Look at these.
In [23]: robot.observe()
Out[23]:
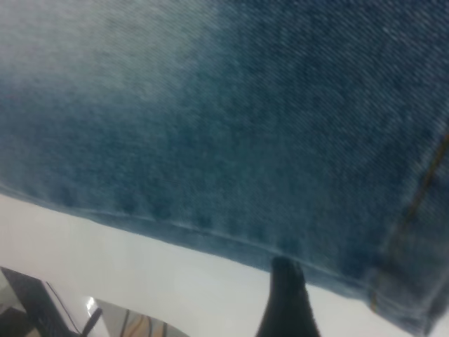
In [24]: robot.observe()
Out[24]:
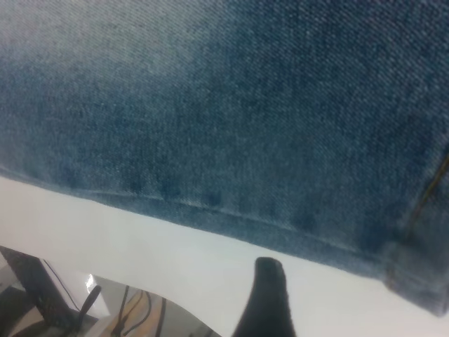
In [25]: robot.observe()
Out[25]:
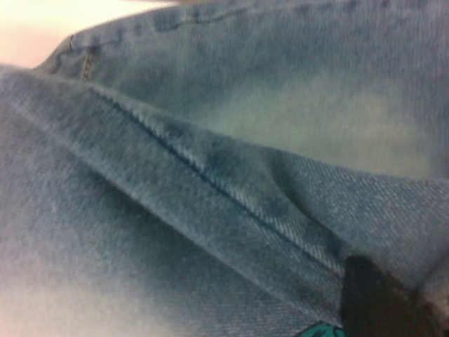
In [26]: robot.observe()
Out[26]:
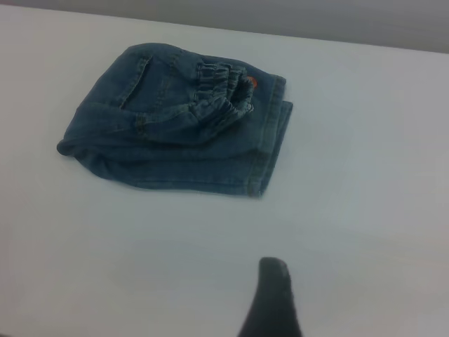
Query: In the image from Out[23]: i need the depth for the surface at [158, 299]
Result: Roughly 7.8 inches.
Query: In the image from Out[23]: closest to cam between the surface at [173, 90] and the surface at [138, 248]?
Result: The surface at [173, 90].
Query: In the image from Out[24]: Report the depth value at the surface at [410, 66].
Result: Roughly 3.7 inches.
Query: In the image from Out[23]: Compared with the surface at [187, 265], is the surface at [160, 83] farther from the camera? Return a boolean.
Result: False
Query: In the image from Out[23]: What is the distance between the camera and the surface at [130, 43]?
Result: Roughly 4.7 inches.
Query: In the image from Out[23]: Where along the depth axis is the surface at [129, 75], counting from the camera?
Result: Roughly 5.0 inches.
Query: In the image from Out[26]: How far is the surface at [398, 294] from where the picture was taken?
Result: Roughly 18.2 inches.
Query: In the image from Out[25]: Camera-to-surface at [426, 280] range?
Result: Roughly 4.5 inches.
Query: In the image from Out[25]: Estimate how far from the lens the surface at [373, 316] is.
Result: Roughly 3.6 inches.
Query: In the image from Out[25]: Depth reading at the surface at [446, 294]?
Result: Roughly 4.2 inches.
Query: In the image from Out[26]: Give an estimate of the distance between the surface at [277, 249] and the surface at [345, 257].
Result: Roughly 3.0 inches.
